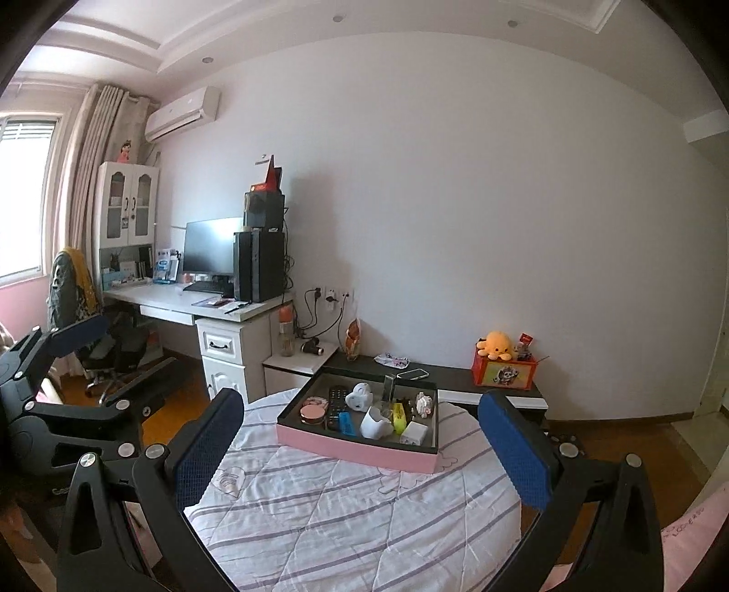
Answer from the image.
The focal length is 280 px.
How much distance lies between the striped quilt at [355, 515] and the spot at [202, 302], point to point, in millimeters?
~1368 millimeters
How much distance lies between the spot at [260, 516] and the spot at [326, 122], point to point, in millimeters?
~1815 millimeters
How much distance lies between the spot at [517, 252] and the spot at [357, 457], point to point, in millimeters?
~1364 millimeters
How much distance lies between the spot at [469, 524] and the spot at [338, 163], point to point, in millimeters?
~1660 millimeters
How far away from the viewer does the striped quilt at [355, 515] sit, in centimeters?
~31.7 centimeters
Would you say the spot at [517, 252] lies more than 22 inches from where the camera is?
yes
